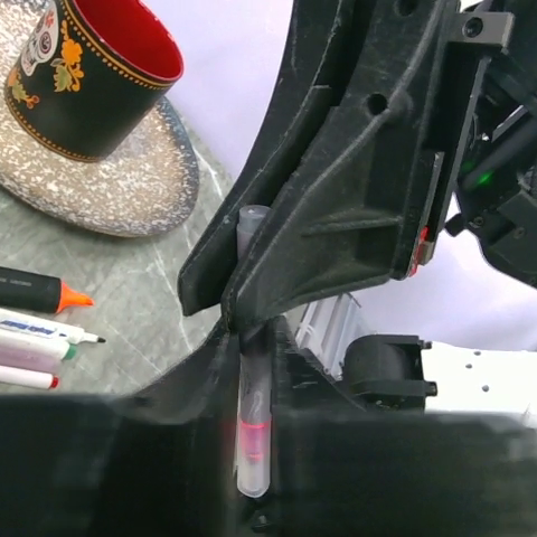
From the fingertips, how far forward (along the gripper axis) is the slim white pen seen at (49, 380)?
[1] 1.6 inches
[2] 1.0 inches
[3] 2.5 inches
Answer: [1]
For alignment with the slim white pen seen at (49, 380), would you move the gripper left or right?
[1] left
[2] right
Answer: [1]
